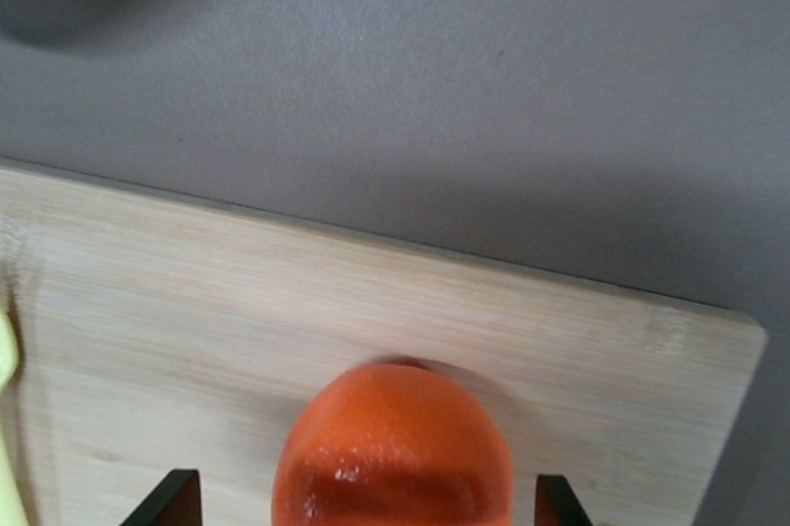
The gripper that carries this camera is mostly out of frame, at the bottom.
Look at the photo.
To point the jaws dead-on at the small round orange fruit at pixel (393,493), how much should they move horizontally and vertically in the gripper's own frame?
=> 0.7 centimetres to the right / 0.8 centimetres up
